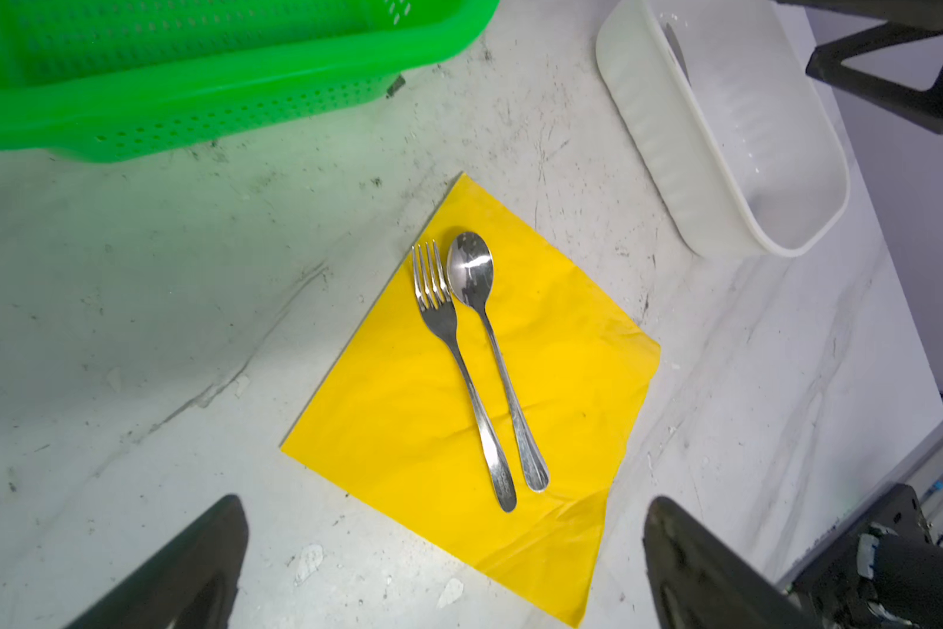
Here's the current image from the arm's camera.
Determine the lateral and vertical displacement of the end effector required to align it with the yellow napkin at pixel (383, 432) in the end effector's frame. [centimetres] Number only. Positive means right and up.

-3.7, -8.3

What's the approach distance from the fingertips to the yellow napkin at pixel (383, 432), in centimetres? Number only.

11.2

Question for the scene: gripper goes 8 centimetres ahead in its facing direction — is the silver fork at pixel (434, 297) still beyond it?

yep

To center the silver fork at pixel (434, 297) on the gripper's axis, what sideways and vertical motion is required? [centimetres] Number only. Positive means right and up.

-0.7, -2.9

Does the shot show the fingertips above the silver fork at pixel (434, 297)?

nope

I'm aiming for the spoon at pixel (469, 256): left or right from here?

right

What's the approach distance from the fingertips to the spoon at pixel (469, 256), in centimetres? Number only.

17.5

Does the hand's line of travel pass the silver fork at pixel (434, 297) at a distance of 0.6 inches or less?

nope

